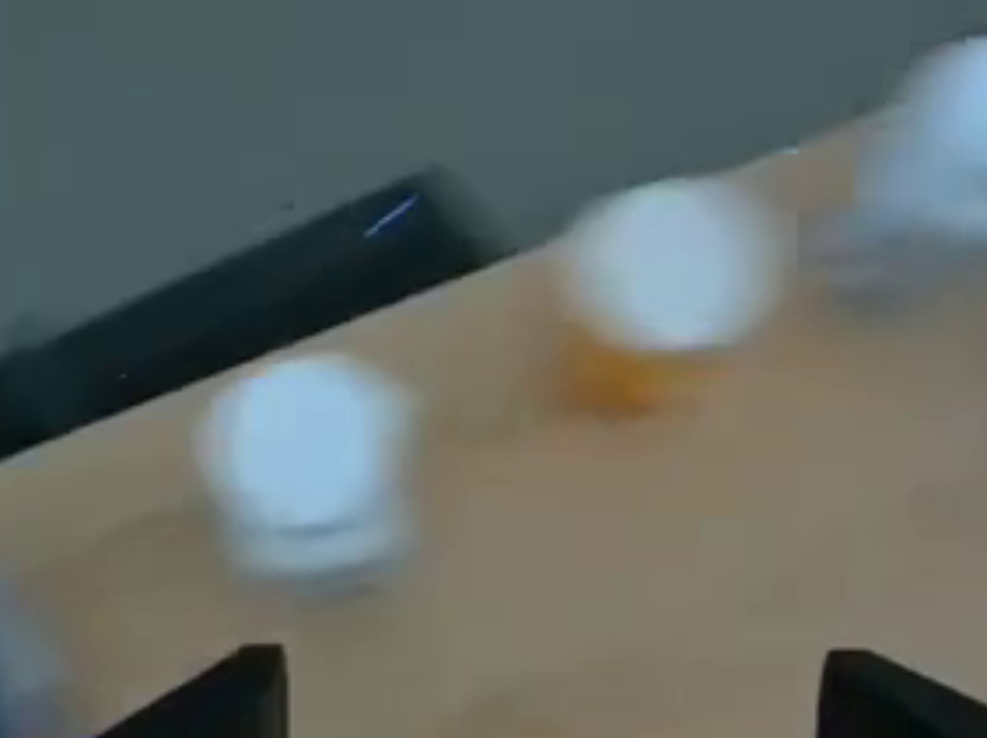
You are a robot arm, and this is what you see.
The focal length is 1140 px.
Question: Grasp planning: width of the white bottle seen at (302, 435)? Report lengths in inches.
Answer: 1.7 in

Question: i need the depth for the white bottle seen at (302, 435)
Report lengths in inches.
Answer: 9.8 in

